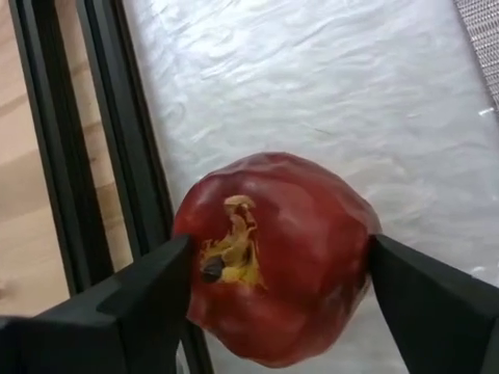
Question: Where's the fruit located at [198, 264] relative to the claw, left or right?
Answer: Should be left.

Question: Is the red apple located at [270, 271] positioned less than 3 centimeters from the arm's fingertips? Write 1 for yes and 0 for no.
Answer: 1

